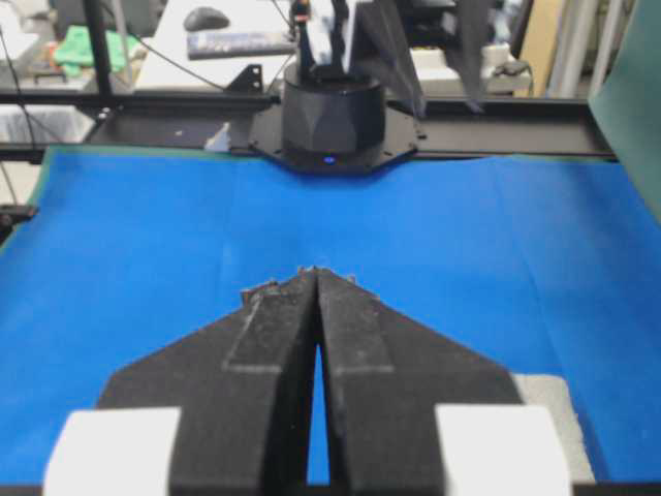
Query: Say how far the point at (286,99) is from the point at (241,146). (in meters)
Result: 0.088 meters
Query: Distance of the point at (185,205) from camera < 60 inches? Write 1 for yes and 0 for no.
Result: 1
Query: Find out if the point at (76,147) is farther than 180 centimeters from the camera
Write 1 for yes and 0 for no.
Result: 0
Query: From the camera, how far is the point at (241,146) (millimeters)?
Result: 817 millimeters
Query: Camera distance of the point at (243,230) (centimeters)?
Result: 66.6 centimeters
